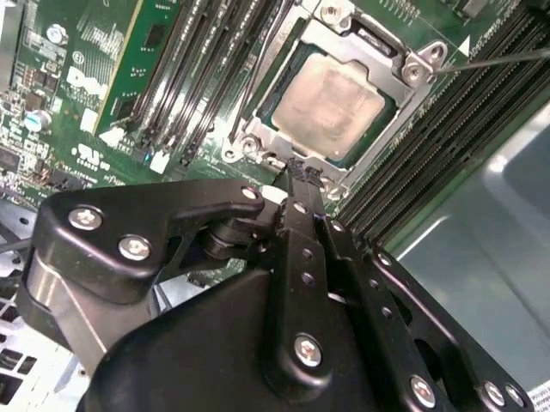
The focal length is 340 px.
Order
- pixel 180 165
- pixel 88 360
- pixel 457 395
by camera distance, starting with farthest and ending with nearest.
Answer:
pixel 180 165, pixel 457 395, pixel 88 360

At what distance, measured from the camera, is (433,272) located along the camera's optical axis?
18.3cm

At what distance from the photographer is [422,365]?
7.4cm

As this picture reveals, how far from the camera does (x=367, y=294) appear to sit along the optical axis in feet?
0.291

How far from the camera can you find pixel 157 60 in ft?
0.489

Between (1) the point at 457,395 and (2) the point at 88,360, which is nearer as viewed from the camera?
(2) the point at 88,360

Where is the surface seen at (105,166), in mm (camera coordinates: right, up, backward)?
(-92, 21, -186)

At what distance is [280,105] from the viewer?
0.159 m

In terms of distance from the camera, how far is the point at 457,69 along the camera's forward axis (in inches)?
5.78

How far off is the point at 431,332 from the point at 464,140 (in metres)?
0.115

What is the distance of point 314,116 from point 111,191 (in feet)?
0.351

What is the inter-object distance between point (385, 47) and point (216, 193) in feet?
0.338

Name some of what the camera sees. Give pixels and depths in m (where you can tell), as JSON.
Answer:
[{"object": "cpu cover", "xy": [339, 36], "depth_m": 0.144}, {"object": "thin metal rod", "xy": [500, 62]}]

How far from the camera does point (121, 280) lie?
6.4 cm

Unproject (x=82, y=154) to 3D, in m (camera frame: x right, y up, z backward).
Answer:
(-0.102, 0.027, -0.182)

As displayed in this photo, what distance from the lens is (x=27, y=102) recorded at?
0.163 meters

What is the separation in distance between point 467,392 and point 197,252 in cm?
8.1

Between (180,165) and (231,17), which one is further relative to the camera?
(180,165)
